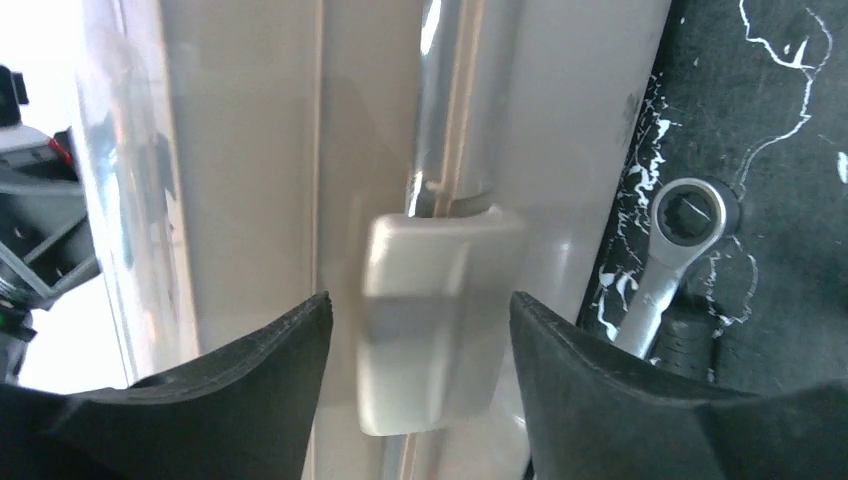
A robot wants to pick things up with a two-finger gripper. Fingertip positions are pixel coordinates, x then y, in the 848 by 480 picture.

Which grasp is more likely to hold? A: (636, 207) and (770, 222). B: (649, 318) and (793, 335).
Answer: A

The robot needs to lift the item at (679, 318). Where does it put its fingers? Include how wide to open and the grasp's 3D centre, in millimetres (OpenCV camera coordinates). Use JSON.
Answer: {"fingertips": [[635, 225], [769, 201]], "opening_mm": 58, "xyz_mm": [116, -13, 186]}

